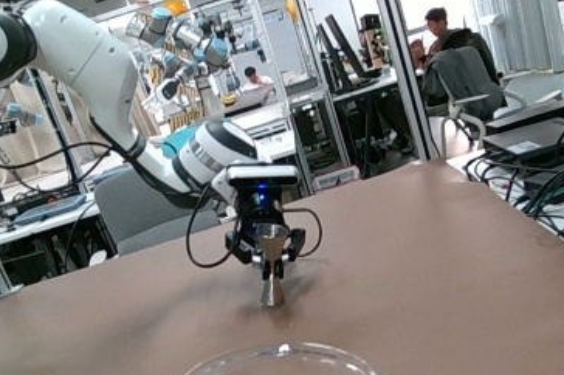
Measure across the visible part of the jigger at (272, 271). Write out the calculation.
Physical size ≈ 13.0 cm
Endpoints: (272, 223), (272, 306)
Apparent size = 306 − 223 = 83 px
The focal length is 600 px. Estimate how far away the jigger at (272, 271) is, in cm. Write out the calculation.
Depth = focal length × physical size ÷ apparent size = 600 × 13.0 ÷ 83 = 94.0 cm
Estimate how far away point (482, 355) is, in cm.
63.9
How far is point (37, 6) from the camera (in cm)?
87.1
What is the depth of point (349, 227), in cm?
121.0
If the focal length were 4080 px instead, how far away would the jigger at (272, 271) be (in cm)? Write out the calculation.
Depth = focal length × physical size ÷ apparent size = 4080 × 13.0 ÷ 83 = 639.0 cm
